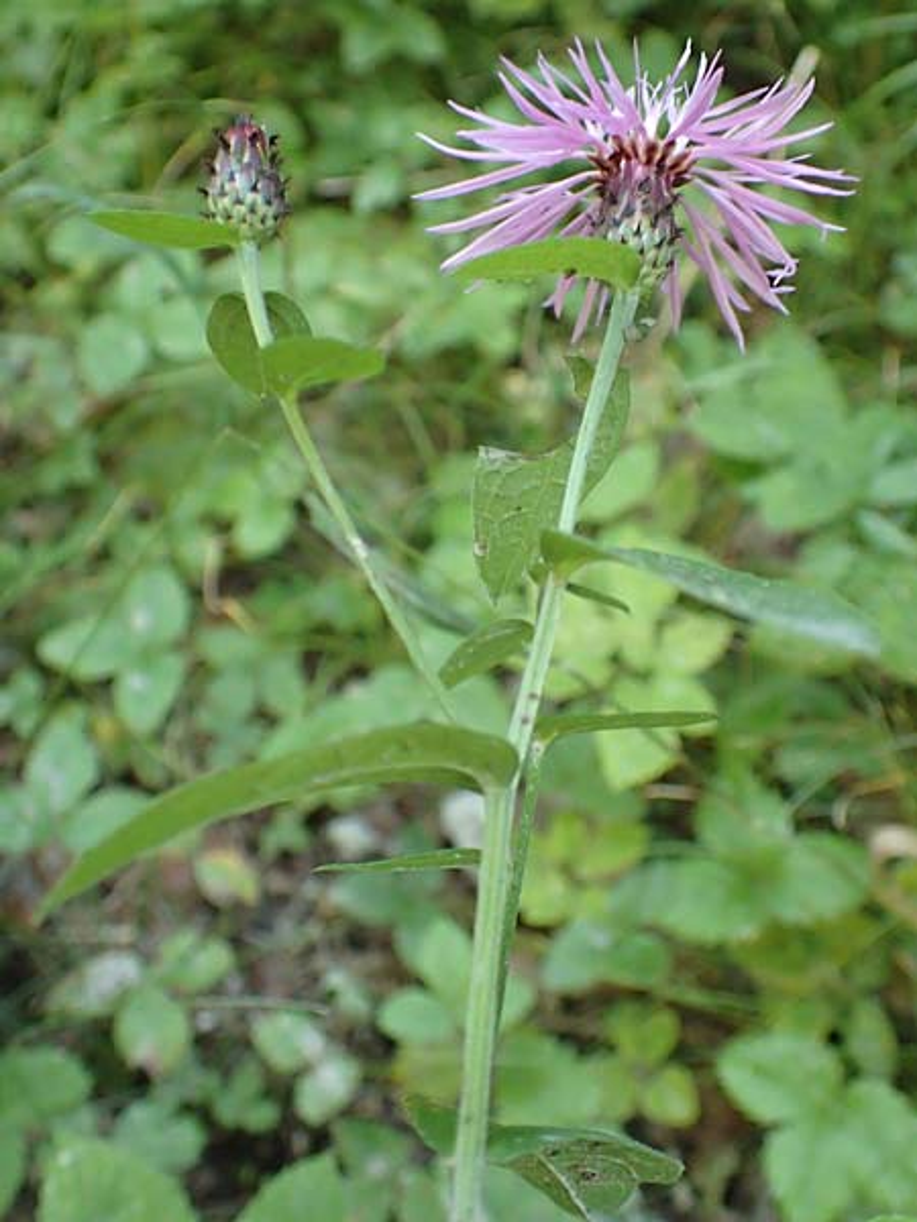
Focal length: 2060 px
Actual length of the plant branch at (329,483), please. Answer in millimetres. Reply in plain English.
It's about 58 millimeters long.
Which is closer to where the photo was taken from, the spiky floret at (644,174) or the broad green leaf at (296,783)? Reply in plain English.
The broad green leaf is closer.
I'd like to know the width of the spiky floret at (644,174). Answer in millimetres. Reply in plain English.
I'd estimate 49 millimeters.
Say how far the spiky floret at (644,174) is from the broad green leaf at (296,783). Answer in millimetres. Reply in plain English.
85 millimeters
